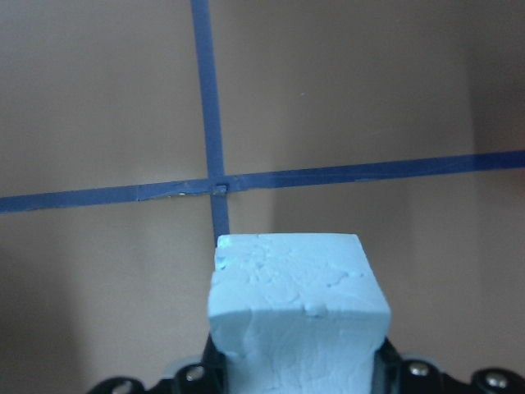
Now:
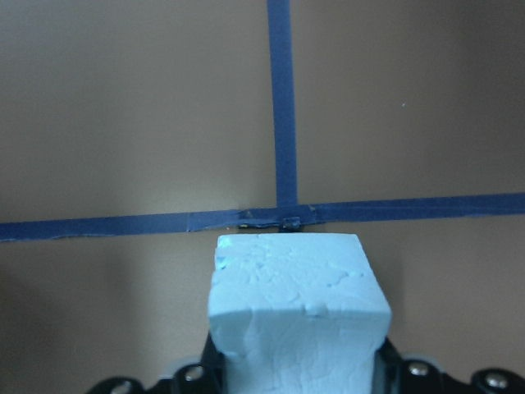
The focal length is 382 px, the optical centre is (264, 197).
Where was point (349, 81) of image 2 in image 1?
[260, 76]
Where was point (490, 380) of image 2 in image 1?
on the gripper
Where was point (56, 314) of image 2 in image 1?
[28, 276]
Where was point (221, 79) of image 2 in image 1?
[160, 75]
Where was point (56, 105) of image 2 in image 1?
[26, 100]
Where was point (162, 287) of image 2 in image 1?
[117, 248]
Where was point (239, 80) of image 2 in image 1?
[174, 76]
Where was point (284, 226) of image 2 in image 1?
[214, 193]
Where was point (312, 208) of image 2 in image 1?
[236, 178]
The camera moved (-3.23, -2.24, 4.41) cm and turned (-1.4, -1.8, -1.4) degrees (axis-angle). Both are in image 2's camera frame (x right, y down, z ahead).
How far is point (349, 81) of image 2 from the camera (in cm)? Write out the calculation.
Match in image 1: (260, 76)
Lens distortion: small
With the camera's turn undone = (260, 76) rotated by (1.4, 1.8, 1.4) degrees = (275, 66)
Shift in x = 275 - 349 = -74 px
Pixels from centre = 275 - 264 = 11 px
Depth = (focal length * move right - pixels from centre * move ahead) / shift = (382 * (-3.23) - 11 * 4.41) / (-74) = (-1233.86 - 48.51) / (-74) = -1282.37 / (-74) = 17.3 cm
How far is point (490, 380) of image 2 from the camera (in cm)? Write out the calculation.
Match in image 1: it moves with the camera, so can't triangulate
Estimated depth ~ 10.2 cm
